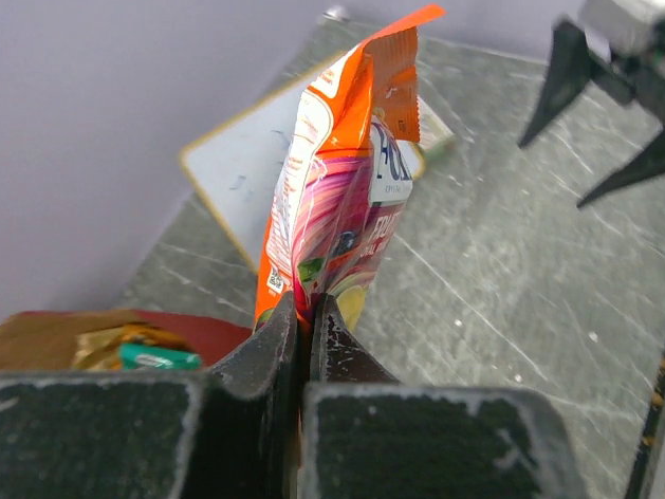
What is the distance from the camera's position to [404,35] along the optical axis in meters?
0.120

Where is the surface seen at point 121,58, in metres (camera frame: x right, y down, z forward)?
(-0.265, -0.239, 0.513)

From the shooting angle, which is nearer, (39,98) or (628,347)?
(39,98)

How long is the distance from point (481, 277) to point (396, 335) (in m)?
0.140

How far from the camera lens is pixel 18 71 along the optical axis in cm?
42.4

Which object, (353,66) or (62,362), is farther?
(62,362)

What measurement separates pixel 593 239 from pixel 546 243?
0.061m

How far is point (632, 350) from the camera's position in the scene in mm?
490

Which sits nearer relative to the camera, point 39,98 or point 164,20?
point 39,98

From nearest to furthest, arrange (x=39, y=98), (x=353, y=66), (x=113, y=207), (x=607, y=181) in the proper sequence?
(x=353, y=66) → (x=607, y=181) → (x=39, y=98) → (x=113, y=207)

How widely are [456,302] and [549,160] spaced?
0.883ft

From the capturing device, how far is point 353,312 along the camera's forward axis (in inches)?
6.91

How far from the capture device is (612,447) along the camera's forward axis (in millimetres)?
452

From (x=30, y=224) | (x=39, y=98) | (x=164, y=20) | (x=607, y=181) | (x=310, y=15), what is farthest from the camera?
(x=310, y=15)

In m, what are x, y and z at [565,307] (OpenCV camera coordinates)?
(0.296, 0.073, 0.525)

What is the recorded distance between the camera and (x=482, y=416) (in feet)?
0.109

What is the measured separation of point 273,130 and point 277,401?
0.551 m

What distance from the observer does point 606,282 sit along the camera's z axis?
529 millimetres

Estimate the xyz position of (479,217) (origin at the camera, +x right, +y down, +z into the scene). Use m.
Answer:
(0.212, -0.047, 0.599)

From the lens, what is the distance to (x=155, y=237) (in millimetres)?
679

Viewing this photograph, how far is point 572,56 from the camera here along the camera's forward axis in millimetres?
310

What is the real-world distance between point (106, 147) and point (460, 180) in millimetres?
502

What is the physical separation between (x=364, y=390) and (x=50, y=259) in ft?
2.034
